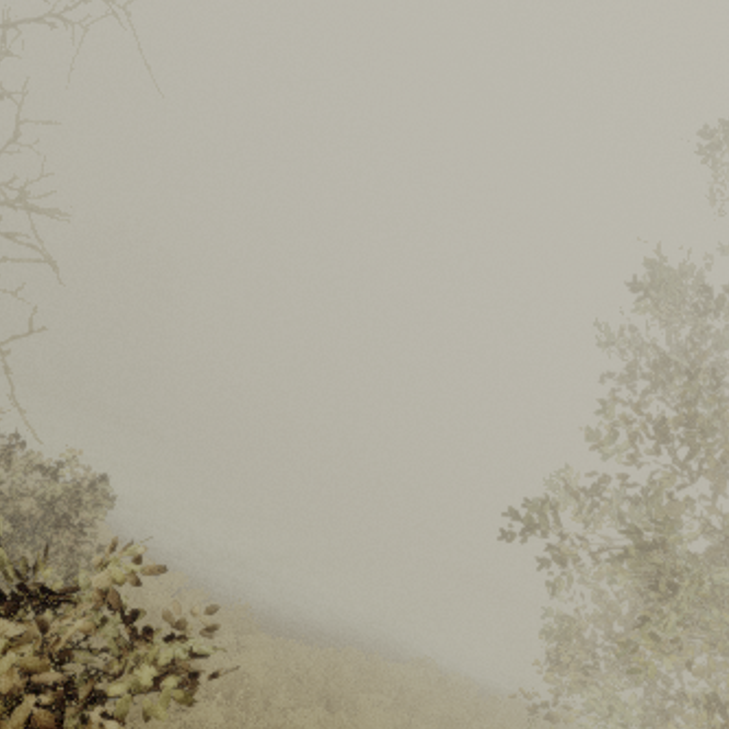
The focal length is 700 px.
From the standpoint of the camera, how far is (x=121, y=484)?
1134 inches

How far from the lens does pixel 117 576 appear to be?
366 centimetres

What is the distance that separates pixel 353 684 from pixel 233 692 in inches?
132

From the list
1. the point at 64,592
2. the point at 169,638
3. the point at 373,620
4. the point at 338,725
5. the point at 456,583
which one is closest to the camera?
the point at 64,592

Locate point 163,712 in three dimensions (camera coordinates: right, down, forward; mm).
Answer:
(-1087, 1911, 3693)

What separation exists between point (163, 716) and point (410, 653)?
17627 millimetres

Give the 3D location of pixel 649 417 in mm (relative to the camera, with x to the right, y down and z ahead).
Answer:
(3258, 636, 7696)

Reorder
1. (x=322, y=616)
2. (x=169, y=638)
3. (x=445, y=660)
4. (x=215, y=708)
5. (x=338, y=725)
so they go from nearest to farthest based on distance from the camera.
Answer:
(x=169, y=638) < (x=215, y=708) < (x=338, y=725) < (x=322, y=616) < (x=445, y=660)

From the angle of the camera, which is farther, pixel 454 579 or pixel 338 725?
pixel 454 579

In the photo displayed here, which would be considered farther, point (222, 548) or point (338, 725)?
point (222, 548)

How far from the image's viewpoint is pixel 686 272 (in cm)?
1088

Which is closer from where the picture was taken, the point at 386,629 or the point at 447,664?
the point at 447,664

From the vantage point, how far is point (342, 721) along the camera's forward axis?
9.56 meters

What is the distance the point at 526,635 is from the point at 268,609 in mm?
30069

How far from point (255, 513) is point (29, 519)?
32.6 meters

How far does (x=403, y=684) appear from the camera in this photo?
14.7 m
